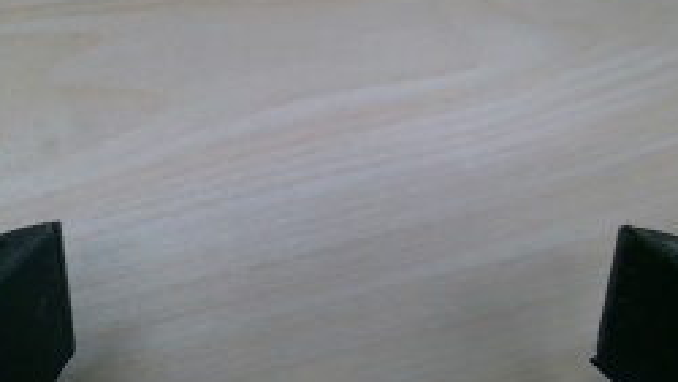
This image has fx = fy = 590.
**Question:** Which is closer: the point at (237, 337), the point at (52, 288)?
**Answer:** Looks like the point at (52, 288).

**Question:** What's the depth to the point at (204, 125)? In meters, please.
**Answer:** I'd say 0.131 metres.

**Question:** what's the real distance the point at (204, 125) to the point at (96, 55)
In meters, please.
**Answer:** 0.033 metres or so.

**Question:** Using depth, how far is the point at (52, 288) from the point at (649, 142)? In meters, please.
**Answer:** Best guess: 0.131 metres.

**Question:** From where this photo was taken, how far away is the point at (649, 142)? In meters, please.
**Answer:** Depth: 0.143 metres.

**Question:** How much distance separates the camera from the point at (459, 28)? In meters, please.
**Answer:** Estimated at 0.154 metres.

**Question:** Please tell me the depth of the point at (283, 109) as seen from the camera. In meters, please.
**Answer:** 0.135 metres.

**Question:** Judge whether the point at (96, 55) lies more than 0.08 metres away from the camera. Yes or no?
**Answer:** Yes

